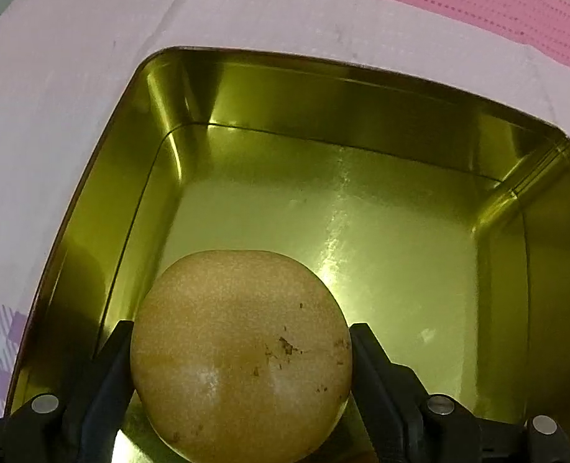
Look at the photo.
Between the spot at pixel x=184, y=34 and the spot at pixel x=477, y=432, the one lying at greater depth is the spot at pixel x=184, y=34.
The spot at pixel x=357, y=220 is at a depth of 6 in.
Along the camera's viewing axis, the spot at pixel x=482, y=367 is 5 in out.
When the spot at pixel x=376, y=199 and the spot at pixel x=464, y=377 are compared by camera distance, the farther is the spot at pixel x=376, y=199.
